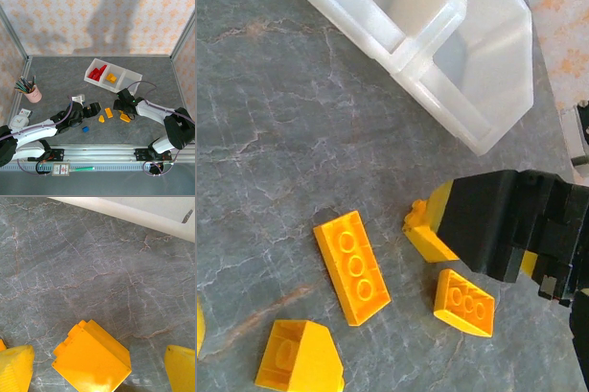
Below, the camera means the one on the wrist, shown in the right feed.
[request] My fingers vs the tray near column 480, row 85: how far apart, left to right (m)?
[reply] 0.100 right
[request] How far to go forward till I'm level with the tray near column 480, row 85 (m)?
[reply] 0.330
